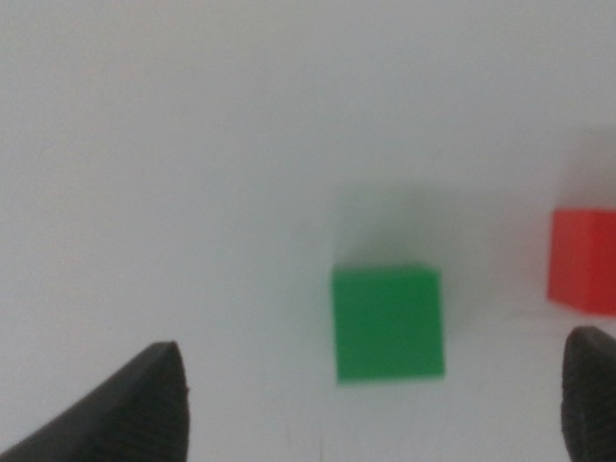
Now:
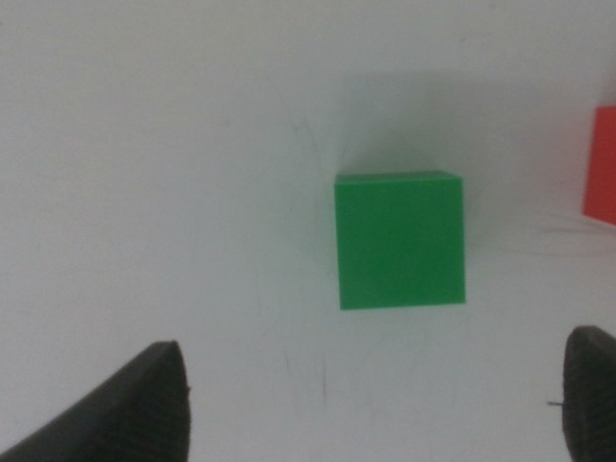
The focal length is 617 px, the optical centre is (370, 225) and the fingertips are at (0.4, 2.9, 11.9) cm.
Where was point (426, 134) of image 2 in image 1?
[409, 233]
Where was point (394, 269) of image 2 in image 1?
[383, 348]
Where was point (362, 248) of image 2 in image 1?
[356, 330]
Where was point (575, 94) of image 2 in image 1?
[534, 200]
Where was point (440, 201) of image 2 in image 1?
[423, 289]
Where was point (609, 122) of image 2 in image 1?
[564, 222]
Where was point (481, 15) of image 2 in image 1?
[453, 134]
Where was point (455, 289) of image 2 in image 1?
[436, 364]
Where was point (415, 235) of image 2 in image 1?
[401, 319]
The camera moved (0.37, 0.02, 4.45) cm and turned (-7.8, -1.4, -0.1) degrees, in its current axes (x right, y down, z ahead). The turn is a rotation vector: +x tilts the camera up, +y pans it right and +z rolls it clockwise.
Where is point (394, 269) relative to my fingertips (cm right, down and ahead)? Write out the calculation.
Match in image 1: (383, 348)
Lens distortion: small
With the camera's turn undone = (383, 348) rotated by (7.8, 1.4, 0.1) degrees = (398, 263)
Disparity in y = 263 - 269 = -6 px, too small to triangulate
Depth ~ 23.3 cm
Right of the camera = (x - centre x) * depth / focal length = (394 - 370) * 23.3 / 617 = 0.9 cm
Down from the camera = (y - centre y) * depth / focal length = (269 - 225) * 23.3 / 617 = 1.7 cm
Offset = (right, down, depth) - fingertips = (0.9, 1.7, 23.3) - (0.4, 2.9, 11.9) = (0.5, -1.2, 11.4) cm
Would the fingertips close on that exact spot? no
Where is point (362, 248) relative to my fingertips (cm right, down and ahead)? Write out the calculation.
Match in image 1: (356, 330)
Lens distortion: small
With the camera's turn undone = (356, 330) rotated by (7.8, 1.4, 0.1) degrees = (371, 245)
Disparity in x = 371 - 362 = 9 px, too small to triangulate
Depth ~ 23.2 cm
Right of the camera = (x - centre x) * depth / focal length = (362 - 370) * 23.2 / 617 = -0.3 cm
Down from the camera = (y - centre y) * depth / focal length = (248 - 225) * 23.2 / 617 = 0.9 cm
Offset = (right, down, depth) - fingertips = (-0.3, 0.9, 23.2) - (0.4, 2.9, 11.9) = (-0.7, -2.0, 11.3) cm
Would the fingertips close on that exact spot? no
